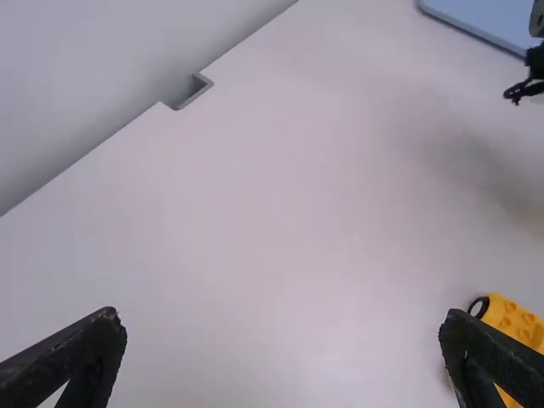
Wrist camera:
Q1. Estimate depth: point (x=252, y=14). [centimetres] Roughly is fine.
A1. Approx. 49 centimetres

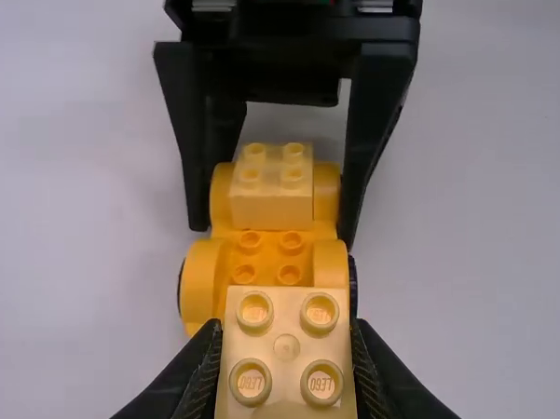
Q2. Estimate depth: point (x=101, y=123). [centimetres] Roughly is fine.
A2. Approx. 22 centimetres

